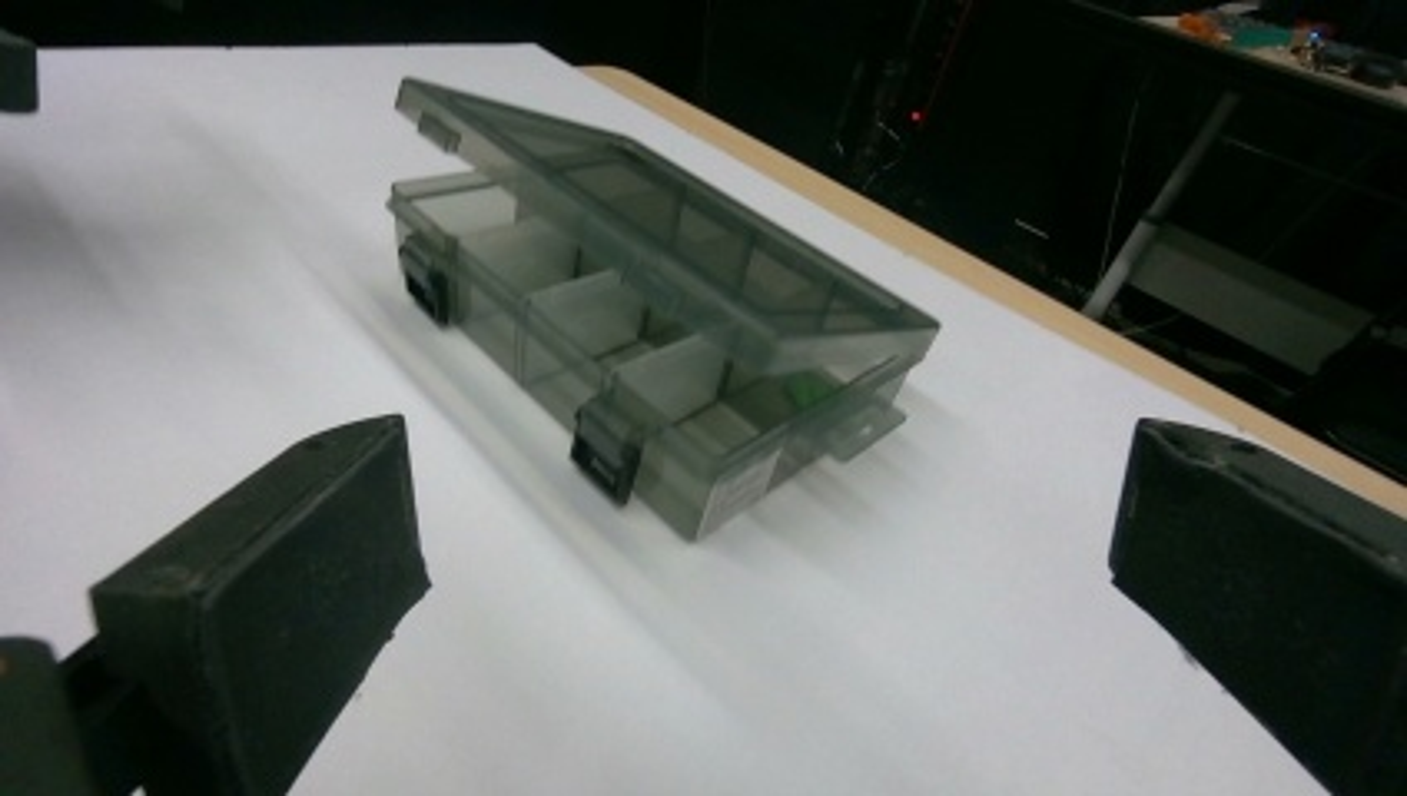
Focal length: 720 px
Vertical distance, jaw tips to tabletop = 11 centimeters.
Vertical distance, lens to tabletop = 19 centimeters.
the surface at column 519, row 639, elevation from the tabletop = 0 centimeters.
